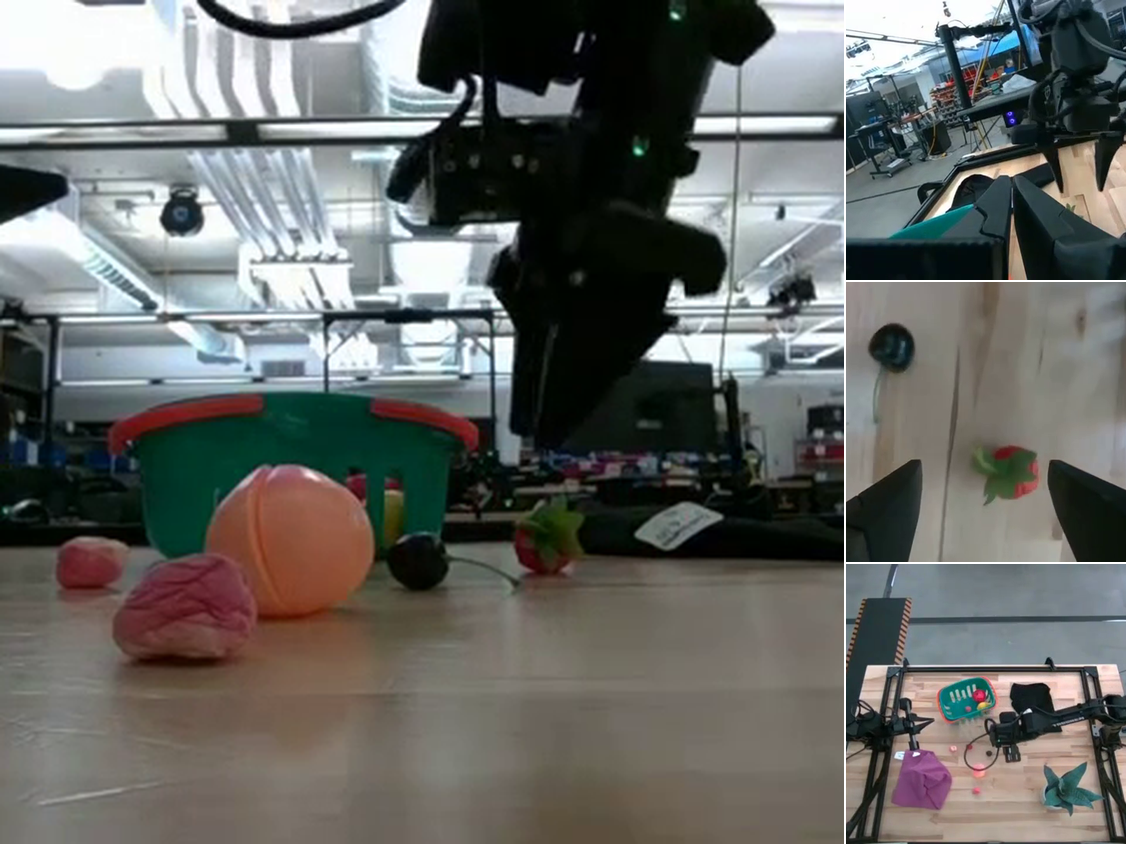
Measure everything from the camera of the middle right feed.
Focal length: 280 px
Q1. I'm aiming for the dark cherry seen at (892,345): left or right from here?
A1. Left

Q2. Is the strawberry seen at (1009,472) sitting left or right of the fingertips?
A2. Right

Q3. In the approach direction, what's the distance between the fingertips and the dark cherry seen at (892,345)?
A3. 0.051m

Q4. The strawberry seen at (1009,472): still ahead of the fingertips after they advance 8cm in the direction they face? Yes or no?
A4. No

